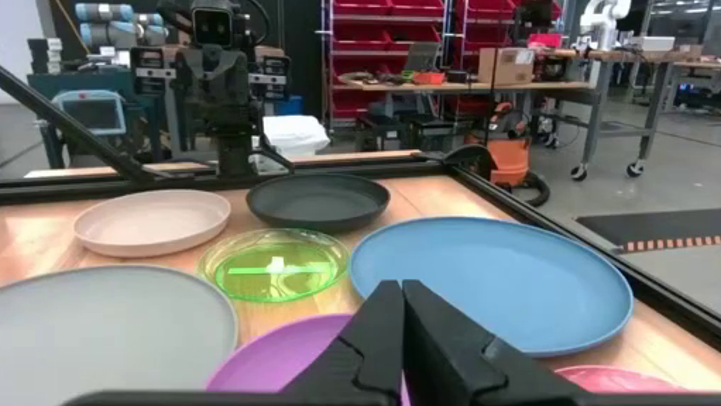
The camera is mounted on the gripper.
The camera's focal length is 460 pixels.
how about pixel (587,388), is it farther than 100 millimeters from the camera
Yes.
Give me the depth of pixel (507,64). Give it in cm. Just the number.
321.5
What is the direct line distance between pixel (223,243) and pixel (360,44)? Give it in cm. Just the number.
412.4
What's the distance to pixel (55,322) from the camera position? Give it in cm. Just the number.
38.5
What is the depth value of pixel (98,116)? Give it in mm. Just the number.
2459
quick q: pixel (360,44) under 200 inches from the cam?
Yes.
